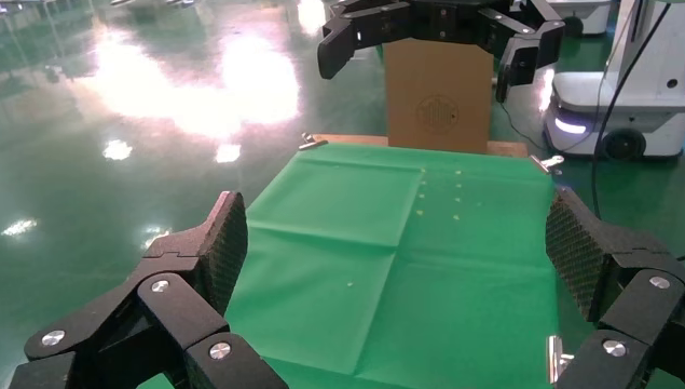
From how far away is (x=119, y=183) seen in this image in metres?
2.260

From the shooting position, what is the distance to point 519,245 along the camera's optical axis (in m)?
0.803

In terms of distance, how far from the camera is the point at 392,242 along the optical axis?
0.839 meters

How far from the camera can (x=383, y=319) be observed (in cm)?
70.4

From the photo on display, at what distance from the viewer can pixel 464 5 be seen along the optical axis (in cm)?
30.1

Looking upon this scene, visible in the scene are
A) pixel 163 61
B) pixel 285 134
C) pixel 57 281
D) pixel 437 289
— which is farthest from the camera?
pixel 163 61

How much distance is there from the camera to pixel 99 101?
3020mm

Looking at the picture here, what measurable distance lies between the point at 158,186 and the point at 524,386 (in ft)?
6.458

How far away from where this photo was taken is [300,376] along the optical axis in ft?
2.089

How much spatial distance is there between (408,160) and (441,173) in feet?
0.295

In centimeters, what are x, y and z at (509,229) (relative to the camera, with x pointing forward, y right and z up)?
(84.0, 30.4, -6.3)

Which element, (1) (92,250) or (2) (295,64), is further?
(2) (295,64)

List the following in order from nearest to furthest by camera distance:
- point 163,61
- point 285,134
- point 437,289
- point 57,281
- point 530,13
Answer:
point 530,13 < point 437,289 < point 57,281 < point 285,134 < point 163,61

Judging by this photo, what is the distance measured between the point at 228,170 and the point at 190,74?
133.6cm

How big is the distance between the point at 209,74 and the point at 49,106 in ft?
3.287

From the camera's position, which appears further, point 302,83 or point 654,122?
point 302,83

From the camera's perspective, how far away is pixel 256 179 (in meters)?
2.200

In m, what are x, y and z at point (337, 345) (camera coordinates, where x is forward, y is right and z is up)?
(0.673, -0.007, -0.213)

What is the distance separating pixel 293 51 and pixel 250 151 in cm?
146.5

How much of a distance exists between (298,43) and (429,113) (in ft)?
7.687

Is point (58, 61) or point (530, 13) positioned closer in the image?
point (530, 13)

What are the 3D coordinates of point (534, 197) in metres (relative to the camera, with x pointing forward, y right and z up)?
(0.909, 0.380, -0.005)

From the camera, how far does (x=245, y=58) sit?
3500 millimetres
